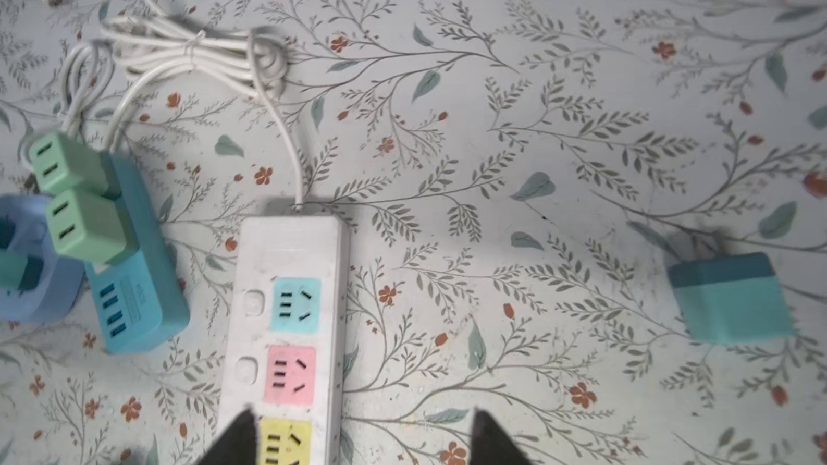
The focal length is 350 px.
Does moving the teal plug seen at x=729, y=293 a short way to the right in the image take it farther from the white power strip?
Yes
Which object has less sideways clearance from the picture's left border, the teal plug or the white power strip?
The white power strip
